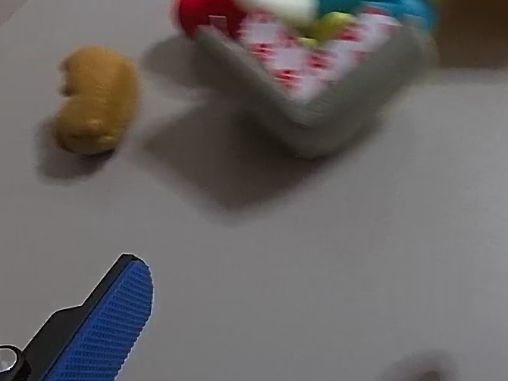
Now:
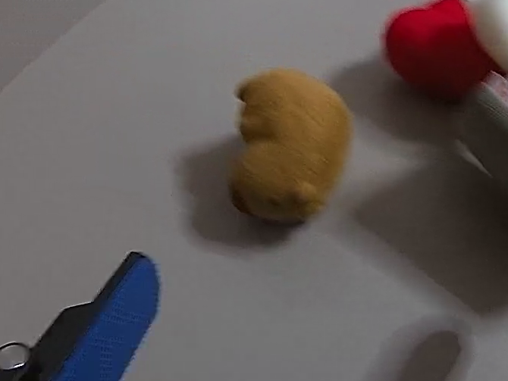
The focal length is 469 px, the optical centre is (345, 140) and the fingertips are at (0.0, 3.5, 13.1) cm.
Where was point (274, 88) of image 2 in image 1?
[79, 58]
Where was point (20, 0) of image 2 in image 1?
out of view
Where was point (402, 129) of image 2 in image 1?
[193, 80]
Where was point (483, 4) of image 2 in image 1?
out of view
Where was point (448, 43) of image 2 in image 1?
[212, 5]
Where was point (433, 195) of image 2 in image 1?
[212, 126]
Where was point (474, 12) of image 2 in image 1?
out of view
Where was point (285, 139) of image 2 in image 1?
[82, 92]
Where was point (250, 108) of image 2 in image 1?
[67, 76]
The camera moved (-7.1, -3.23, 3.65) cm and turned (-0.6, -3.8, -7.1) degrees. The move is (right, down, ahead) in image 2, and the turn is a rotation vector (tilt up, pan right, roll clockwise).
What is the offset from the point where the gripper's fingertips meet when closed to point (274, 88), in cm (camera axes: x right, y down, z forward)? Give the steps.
In image 1: (79, 58)
Lens distortion: too large to triangulate
Estimated depth ≈ 13.8 cm
Right of the camera = (x - centre x) × depth / focal length = (274 - 345) × 13.8 / 469 = -2.1 cm
Down from the camera = (y - centre y) × depth / focal length = (88 - 140) × 13.8 / 469 = -1.5 cm
From the fingertips = (right, down, depth) - fingertips = (-2.1, -1.5, 13.8) - (0.0, 3.5, 13.1) = (-2.1, -5.0, 0.7) cm
Between the fingers? no
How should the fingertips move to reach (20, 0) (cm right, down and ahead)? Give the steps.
In image 1: out of view, so can't triangulate
Estimated depth ≈ 17.6 cm
Right of the camera ≈ -15.4 cm
Down from the camera ≈ -6.6 cm
From the fingertips = (right, down, depth) - fingertips = (-15.4, -6.6, 17.6) - (0.0, 3.5, 13.1) = (-15.4, -10.1, 4.5) cm
Between the fingers? no
